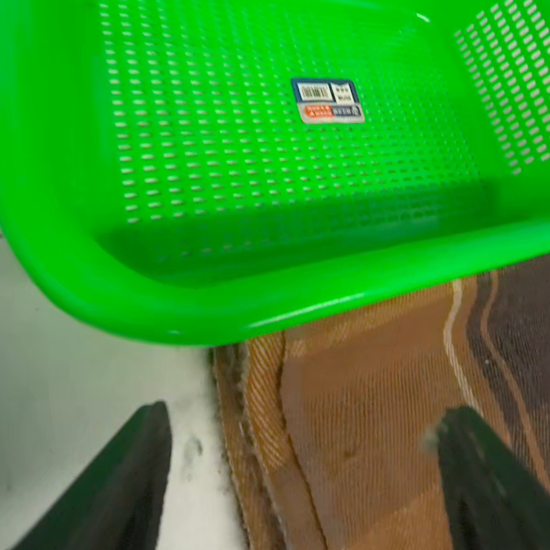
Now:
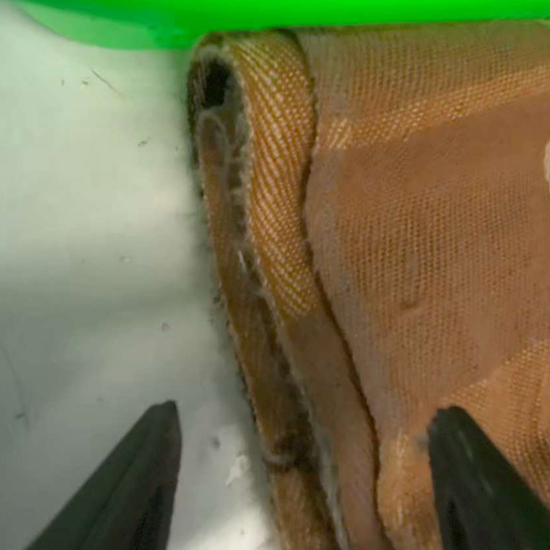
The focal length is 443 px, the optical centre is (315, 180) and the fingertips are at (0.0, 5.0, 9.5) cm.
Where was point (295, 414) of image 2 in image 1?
[275, 538]
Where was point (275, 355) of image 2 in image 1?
[262, 494]
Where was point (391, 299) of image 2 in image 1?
[337, 450]
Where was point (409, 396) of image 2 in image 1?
[350, 521]
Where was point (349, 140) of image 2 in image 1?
[305, 351]
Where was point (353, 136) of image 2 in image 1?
[307, 348]
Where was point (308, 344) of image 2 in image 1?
[283, 486]
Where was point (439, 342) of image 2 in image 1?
[371, 481]
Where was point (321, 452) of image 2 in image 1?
out of view
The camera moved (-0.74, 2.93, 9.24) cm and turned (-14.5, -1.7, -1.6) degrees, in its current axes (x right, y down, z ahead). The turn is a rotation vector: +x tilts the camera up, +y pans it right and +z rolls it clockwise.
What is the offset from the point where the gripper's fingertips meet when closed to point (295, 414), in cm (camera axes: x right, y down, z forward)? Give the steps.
In image 1: (275, 538)
Lens distortion: small, but non-square pixels can throw off triangulation
Estimated depth ≈ 12.3 cm
Right of the camera ≈ -0.6 cm
Down from the camera ≈ 6.1 cm
From the fingertips = (right, down, depth) - fingertips = (-0.6, 6.1, 12.3) - (0.0, 5.0, 9.5) = (-0.6, 1.1, 2.8) cm
Would the fingertips close on that exact spot? no
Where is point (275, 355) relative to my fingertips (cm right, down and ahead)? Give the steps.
In image 1: (262, 494)
Lens distortion: small
Corrected for the turn = (262, 494) rotated by (14.5, 1.7, 1.6) degrees = (275, 347)
Disparity in y = 347 - 355 = -8 px, too small to triangulate
Estimated depth ≈ 12.7 cm
Right of the camera ≈ -1.1 cm
Down from the camera ≈ 4.7 cm
From the fingertips = (right, down, depth) - fingertips = (-1.1, 4.7, 12.7) - (0.0, 5.0, 9.5) = (-1.1, -0.3, 3.2) cm
Would the fingertips close on that exact spot? no
